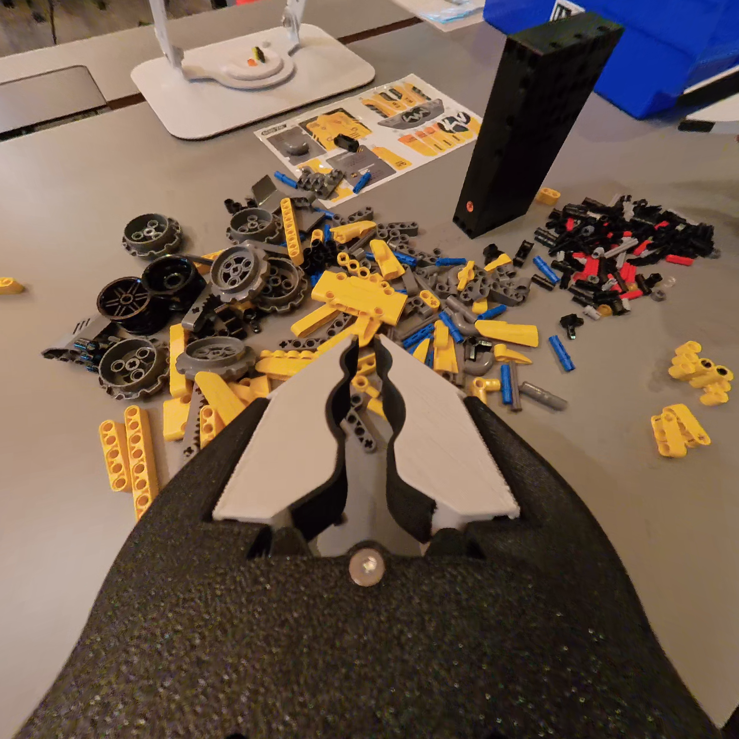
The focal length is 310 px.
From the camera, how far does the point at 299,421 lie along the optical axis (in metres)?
0.087

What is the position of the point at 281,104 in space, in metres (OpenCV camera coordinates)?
(-0.087, -0.262, 0.306)

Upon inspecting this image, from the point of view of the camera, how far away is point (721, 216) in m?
0.246

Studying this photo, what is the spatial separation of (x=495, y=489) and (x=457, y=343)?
0.134 metres

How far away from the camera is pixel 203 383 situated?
0.154 meters

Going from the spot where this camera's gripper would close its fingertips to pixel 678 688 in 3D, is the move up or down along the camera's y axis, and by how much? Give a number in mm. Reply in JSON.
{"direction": "down", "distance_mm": 58}

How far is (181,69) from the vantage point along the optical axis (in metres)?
0.312

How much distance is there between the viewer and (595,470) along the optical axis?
163mm

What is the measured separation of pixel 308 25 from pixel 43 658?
1.976 feet

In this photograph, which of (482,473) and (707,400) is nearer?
(482,473)

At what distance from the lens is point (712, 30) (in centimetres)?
23.4

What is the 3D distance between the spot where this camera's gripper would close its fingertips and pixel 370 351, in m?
0.038

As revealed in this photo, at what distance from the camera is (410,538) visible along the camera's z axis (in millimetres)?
149

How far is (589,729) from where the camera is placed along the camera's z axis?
3.7 cm

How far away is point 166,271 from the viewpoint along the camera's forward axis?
18.9cm

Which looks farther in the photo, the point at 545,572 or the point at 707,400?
the point at 707,400

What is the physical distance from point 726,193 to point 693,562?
11.79 inches

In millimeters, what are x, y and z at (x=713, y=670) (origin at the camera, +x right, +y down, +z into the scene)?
(143, 125, 128)

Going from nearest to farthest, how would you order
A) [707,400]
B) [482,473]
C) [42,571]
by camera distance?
[482,473]
[42,571]
[707,400]

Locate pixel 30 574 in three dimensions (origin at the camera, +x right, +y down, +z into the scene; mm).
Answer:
(-155, 94, 141)

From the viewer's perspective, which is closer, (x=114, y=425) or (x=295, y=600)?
(x=295, y=600)

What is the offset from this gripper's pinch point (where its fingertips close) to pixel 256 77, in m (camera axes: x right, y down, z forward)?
(-0.115, -0.283, 0.163)

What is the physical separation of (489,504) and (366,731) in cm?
4.2

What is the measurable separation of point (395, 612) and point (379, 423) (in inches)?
4.99

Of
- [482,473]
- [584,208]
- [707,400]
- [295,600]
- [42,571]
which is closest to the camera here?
[295,600]

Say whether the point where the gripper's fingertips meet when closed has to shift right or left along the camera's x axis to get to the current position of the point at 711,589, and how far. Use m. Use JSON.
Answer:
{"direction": "right", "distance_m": 0.155}

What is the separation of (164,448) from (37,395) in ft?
0.283
